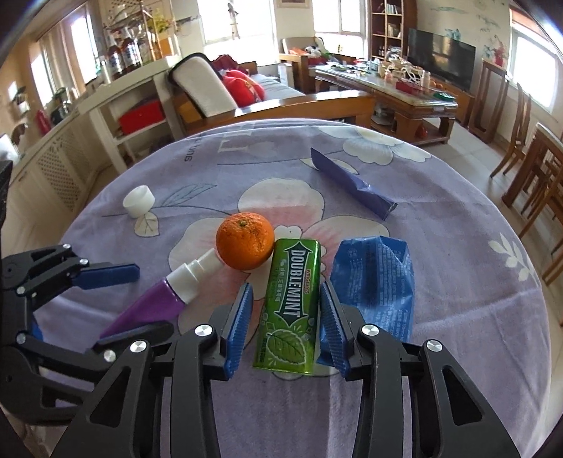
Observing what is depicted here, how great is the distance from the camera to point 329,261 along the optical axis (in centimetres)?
14.3

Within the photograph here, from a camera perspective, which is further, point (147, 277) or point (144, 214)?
point (144, 214)

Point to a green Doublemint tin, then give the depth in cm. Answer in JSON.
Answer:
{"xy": [289, 300], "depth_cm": 10.8}

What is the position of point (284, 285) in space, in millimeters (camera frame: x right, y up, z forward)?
(1, -30, 114)

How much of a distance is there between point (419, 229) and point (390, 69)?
2.305 meters

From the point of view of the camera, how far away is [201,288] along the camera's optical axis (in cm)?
13.8

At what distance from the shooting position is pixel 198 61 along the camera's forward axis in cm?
61.2

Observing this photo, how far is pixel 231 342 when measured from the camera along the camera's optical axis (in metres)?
0.074

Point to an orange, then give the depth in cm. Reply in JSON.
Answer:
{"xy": [246, 241], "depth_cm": 13.1}

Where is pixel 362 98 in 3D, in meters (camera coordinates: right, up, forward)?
(0.365, 0.597, 0.833)

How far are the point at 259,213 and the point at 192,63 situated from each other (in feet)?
2.671

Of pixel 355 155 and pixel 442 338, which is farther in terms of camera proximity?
pixel 355 155

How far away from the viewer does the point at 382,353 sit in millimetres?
61

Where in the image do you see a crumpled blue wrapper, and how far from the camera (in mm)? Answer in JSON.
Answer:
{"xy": [378, 283], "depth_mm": 111}

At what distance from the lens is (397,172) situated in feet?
0.638

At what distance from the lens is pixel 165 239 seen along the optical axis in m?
0.171

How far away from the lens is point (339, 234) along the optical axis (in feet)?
0.514

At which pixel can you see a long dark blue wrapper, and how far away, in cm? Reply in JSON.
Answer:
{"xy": [354, 184], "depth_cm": 17.7}

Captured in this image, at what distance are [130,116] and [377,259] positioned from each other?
3.749 feet

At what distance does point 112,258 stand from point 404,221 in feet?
0.864

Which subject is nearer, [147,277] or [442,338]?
[442,338]
